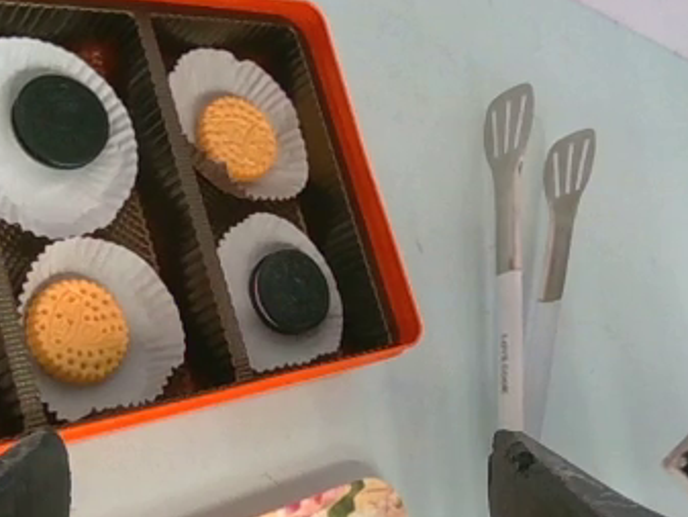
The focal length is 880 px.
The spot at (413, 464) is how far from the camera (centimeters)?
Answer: 51.2cm
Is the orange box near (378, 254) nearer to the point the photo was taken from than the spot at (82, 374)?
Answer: no
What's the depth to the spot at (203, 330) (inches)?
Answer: 16.4in
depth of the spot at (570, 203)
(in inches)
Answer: 26.7in
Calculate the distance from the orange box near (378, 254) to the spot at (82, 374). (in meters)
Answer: 0.176m
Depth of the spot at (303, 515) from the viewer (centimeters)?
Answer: 44.7cm
